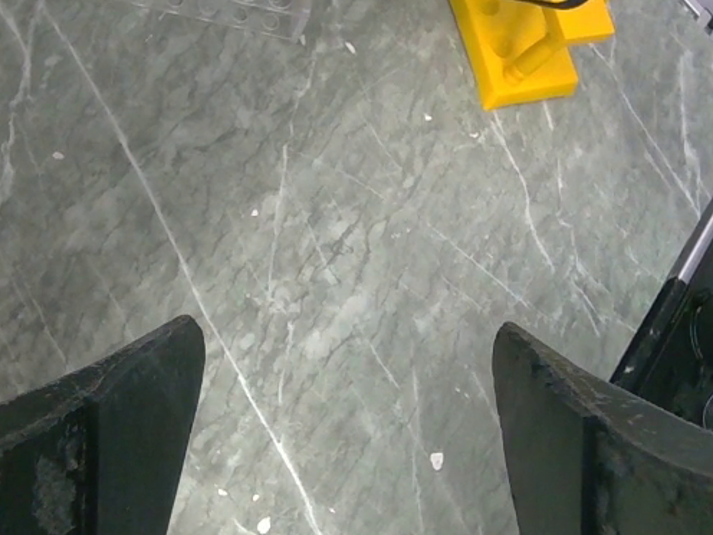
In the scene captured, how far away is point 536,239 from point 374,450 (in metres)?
0.179

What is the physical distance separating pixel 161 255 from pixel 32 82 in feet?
0.379

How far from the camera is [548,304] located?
1.362ft

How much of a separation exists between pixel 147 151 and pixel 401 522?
0.839ft

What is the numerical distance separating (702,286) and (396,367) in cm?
24.9

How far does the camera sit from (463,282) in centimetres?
39.8

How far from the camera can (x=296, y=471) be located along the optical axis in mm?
345

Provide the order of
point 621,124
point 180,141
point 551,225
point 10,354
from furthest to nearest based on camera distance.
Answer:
point 621,124 > point 551,225 > point 180,141 > point 10,354

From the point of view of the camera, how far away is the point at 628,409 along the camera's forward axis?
9.0 cm

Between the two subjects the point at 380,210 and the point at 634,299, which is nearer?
the point at 380,210

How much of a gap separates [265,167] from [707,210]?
13.84 inches

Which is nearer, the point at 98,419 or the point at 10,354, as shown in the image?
the point at 98,419

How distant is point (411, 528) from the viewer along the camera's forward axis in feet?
1.182

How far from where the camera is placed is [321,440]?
1.154 ft

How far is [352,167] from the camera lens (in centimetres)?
38.7

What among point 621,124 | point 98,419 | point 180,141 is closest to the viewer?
point 98,419

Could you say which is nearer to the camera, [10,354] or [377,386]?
[10,354]

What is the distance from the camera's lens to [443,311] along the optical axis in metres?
0.390

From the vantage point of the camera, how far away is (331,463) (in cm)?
35.2

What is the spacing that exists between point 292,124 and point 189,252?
3.96 inches

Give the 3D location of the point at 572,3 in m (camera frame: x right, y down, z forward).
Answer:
(0.116, -0.141, 0.326)

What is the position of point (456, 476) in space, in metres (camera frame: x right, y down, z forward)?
(0.061, 0.126, 0.374)

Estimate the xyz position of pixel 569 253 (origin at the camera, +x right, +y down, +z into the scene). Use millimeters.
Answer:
(149, -10, 428)
